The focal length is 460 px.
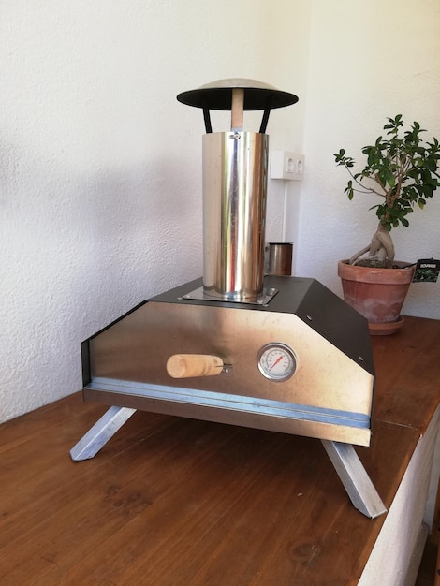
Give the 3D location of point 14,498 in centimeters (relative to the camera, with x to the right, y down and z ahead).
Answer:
(-24, 24, 54)

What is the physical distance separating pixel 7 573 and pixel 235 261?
0.42 metres

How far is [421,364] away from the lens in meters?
1.01

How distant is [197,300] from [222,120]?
685 millimetres

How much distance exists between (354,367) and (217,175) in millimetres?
293

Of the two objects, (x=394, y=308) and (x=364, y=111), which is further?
(x=364, y=111)

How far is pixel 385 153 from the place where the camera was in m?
1.39

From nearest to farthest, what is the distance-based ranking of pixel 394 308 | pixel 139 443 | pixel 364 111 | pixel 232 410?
pixel 232 410 → pixel 139 443 → pixel 394 308 → pixel 364 111

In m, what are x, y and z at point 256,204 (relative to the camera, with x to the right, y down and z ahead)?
(0.05, -0.12, 0.61)

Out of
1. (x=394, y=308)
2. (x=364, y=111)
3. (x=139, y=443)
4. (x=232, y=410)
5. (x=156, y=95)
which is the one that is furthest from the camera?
(x=364, y=111)

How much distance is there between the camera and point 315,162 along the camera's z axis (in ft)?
4.95

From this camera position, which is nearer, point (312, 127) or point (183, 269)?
point (183, 269)

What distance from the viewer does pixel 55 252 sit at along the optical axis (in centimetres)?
76

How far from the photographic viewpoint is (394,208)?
1159mm

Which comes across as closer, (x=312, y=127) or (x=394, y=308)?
(x=394, y=308)

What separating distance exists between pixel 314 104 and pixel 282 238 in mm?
443

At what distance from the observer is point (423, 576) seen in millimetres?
1454

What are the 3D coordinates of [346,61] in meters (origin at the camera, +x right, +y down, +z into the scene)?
(0.39, -0.70, 1.41)

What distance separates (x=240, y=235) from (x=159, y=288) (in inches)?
16.9

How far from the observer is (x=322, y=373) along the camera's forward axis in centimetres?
53

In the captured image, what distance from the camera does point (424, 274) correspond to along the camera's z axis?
1207 mm

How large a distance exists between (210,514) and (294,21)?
53.3 inches

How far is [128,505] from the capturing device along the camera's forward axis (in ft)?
1.76
